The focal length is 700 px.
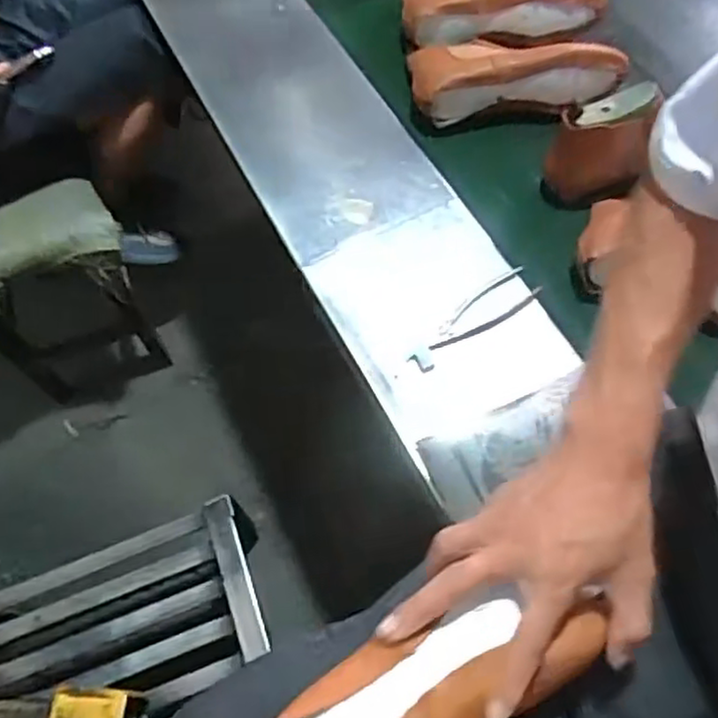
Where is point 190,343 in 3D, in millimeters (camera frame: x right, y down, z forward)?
(-372, -35, 1556)

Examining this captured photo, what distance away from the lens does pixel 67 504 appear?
57.73 inches

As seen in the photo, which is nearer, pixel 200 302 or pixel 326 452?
pixel 326 452

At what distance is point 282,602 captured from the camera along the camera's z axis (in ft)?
4.510

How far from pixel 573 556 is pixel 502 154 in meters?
0.686

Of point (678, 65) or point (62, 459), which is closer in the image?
point (678, 65)

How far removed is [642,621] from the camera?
0.439 metres

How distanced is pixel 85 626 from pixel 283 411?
0.444 metres

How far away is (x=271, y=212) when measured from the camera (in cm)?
86.2

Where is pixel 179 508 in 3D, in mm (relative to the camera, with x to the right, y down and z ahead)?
(-375, 310, 1499)

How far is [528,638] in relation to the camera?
0.432 metres

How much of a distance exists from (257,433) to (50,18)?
2.504 ft

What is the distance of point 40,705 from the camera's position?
3.206 feet

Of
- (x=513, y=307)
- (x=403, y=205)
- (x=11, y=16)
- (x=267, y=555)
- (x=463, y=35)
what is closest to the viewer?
(x=513, y=307)

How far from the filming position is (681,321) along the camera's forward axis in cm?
44.4

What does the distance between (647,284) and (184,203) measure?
4.080 ft

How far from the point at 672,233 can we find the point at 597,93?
1.986 feet

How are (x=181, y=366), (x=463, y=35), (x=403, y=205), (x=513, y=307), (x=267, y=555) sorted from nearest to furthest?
(x=513, y=307), (x=403, y=205), (x=463, y=35), (x=267, y=555), (x=181, y=366)

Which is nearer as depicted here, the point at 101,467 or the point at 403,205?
the point at 403,205

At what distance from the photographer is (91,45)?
3.447 feet

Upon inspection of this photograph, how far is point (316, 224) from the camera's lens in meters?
0.864

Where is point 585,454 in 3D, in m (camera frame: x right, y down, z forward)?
(0.146, 0.061, 0.450)

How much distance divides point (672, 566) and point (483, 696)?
150mm
